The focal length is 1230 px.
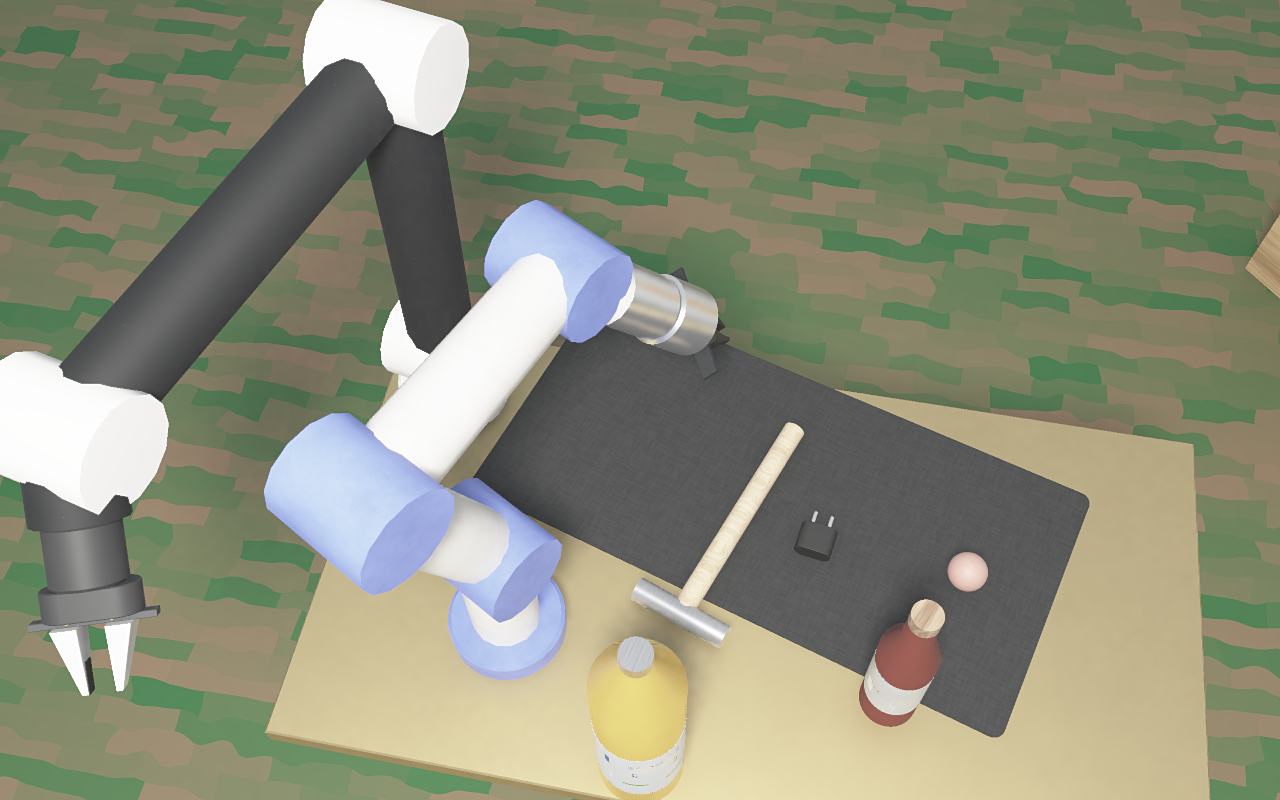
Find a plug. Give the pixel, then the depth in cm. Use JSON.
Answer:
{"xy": [816, 539], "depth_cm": 136.7}

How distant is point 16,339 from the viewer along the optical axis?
8.243ft

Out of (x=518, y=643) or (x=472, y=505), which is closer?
(x=472, y=505)

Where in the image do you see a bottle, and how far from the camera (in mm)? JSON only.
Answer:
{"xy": [638, 718], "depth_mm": 1033}

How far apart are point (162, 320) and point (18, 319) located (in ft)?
5.985

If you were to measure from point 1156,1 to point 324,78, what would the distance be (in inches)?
101.32

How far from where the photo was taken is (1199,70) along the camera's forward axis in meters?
2.868

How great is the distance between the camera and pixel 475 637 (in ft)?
4.265

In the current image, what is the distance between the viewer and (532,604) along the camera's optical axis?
125.7cm

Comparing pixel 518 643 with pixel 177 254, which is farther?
pixel 518 643

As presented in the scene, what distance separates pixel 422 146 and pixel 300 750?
1295mm

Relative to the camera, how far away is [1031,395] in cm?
240.6

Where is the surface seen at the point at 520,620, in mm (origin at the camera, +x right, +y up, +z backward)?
(-122, -224, -1252)

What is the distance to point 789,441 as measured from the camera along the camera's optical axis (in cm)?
143.0

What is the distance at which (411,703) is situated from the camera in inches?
51.15

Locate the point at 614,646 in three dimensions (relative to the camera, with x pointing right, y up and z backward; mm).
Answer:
(-22, -214, -1071)

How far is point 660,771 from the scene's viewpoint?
1.153 meters

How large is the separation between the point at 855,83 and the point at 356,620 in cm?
197.5

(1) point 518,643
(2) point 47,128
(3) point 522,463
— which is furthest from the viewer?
(2) point 47,128
